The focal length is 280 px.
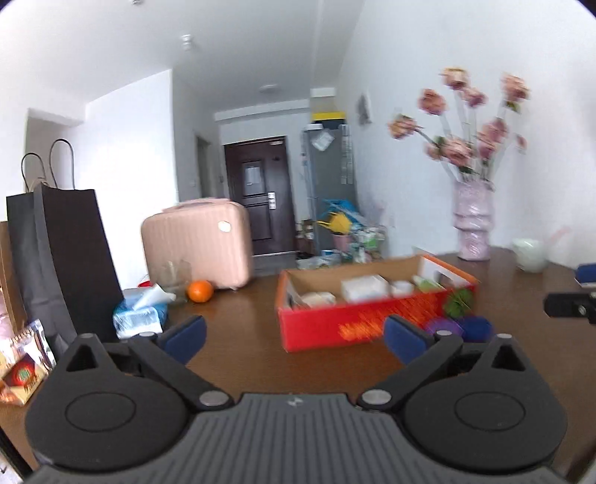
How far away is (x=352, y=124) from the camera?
9.358 feet

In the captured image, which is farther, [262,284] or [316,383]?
[262,284]

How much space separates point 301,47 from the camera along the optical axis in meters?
2.478

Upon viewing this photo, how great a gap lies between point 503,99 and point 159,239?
1.161m

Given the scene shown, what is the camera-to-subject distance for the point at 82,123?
250.1cm

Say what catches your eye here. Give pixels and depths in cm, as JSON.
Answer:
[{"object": "red cardboard box", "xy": [354, 324], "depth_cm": 38.6}]

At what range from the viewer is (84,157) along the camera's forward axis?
257.6cm

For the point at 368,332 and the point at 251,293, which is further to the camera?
the point at 251,293

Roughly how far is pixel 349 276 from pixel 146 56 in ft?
9.803

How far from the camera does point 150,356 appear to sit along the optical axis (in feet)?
0.246

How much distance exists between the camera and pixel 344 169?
3174 millimetres

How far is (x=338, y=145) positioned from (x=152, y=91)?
229.9cm

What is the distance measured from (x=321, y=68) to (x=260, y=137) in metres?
2.016

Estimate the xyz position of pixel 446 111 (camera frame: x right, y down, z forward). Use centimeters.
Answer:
(68.4, -62.6, 102.3)

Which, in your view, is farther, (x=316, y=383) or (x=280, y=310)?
(x=280, y=310)

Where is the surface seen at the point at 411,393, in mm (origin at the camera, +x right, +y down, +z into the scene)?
(30, 38, 61)

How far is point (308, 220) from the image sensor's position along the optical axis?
4244 mm

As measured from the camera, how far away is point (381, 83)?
172.7 centimetres
